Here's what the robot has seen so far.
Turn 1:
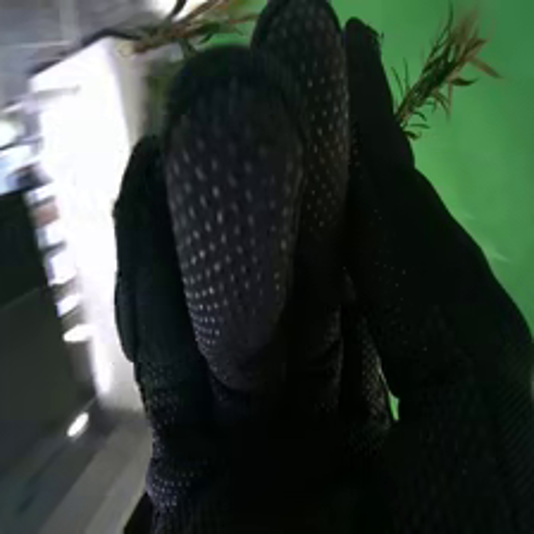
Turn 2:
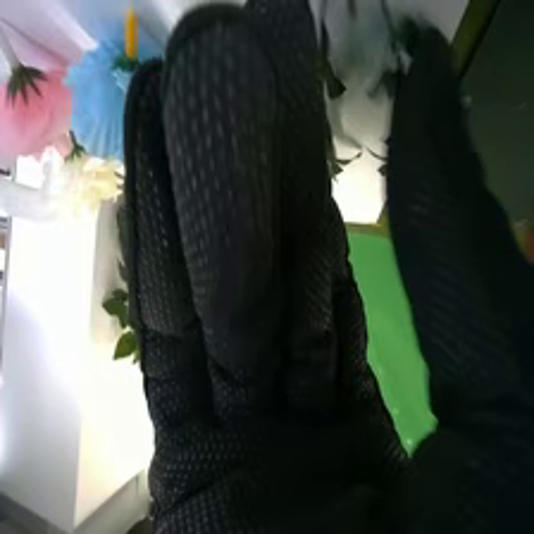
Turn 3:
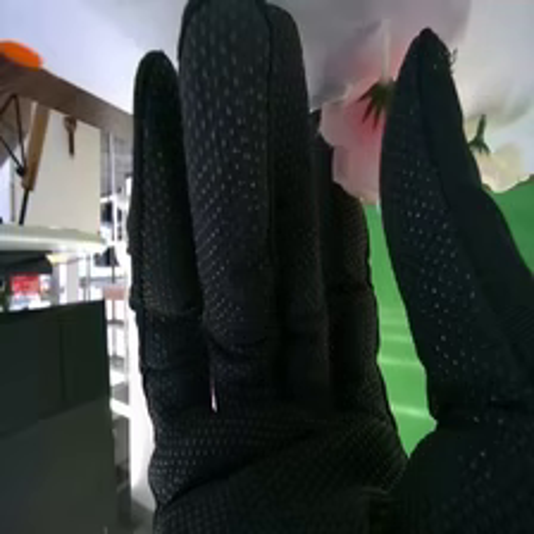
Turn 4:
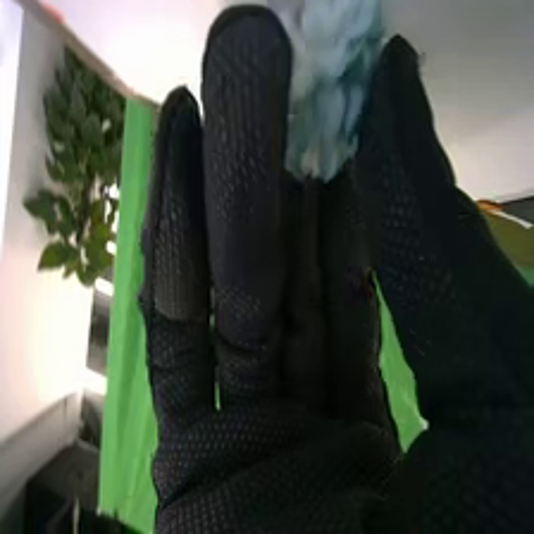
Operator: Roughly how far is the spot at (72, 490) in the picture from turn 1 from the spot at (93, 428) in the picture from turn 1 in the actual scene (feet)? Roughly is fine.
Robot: 2 ft
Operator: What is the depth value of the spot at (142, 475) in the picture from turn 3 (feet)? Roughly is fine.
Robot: 11 ft
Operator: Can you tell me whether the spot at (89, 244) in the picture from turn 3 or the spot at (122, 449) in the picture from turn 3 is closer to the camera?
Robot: the spot at (89, 244) in the picture from turn 3
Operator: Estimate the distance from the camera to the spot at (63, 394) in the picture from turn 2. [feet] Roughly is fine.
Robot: 9 ft
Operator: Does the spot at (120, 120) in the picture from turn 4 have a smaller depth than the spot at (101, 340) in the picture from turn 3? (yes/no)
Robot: no
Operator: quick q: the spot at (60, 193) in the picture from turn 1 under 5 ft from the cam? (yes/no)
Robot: no
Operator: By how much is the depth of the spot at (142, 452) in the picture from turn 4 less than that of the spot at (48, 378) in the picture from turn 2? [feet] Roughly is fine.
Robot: 5 ft
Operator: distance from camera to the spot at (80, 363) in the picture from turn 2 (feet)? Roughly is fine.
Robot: 9 ft
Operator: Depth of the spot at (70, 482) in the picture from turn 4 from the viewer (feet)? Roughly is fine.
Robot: 9 ft
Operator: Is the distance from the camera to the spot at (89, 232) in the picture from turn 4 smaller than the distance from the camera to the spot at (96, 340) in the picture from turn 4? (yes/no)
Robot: yes
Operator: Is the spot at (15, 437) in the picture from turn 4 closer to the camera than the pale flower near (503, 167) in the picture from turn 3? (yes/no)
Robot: no
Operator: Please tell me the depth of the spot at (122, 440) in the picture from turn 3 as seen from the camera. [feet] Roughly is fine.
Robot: 12 ft
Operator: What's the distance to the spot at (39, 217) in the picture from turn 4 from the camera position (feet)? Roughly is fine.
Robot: 8 ft
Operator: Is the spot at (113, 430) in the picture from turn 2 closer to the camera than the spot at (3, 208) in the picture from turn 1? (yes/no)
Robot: no
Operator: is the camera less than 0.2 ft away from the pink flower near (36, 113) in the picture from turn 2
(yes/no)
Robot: no
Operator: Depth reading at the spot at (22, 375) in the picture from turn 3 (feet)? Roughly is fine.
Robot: 2 ft
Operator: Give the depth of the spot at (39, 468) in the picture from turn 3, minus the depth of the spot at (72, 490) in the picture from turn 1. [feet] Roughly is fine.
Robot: -7 ft
